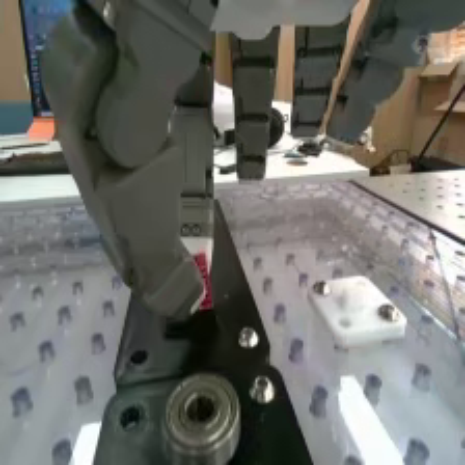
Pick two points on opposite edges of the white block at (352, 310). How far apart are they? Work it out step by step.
Real size: about 3.7 cm
Edge pixels: (321, 316), (393, 304)
Apparent size = sqrt((393 - 321)^2 + (316 - 304)^2) = 73 px
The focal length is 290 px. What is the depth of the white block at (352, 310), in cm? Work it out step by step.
Depth = focal length * real size / apparent size = 290 * 3.7 / 73 = 14.7 cm
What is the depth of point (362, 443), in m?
0.102
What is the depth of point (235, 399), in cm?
8.8
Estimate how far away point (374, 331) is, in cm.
13.9
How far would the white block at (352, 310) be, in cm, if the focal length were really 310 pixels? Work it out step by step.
Depth = focal length * real size / apparent size = 310 * 3.7 / 73 = 15.7 cm
